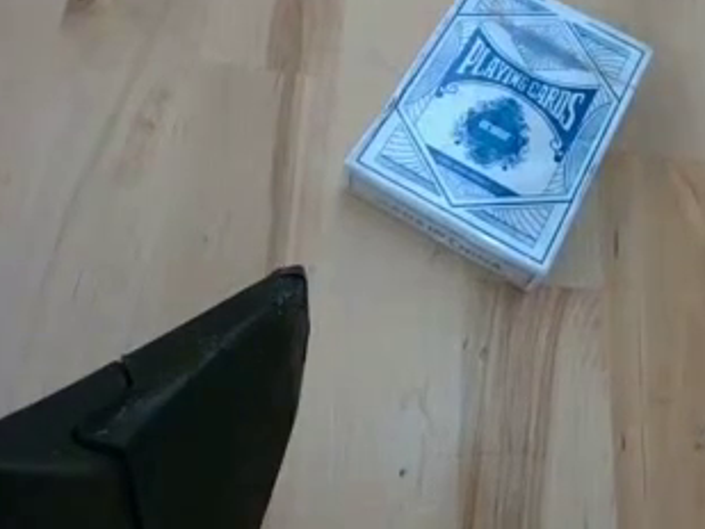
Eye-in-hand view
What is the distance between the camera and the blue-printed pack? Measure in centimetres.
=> 21.8 cm
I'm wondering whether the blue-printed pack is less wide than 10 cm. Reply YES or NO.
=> YES
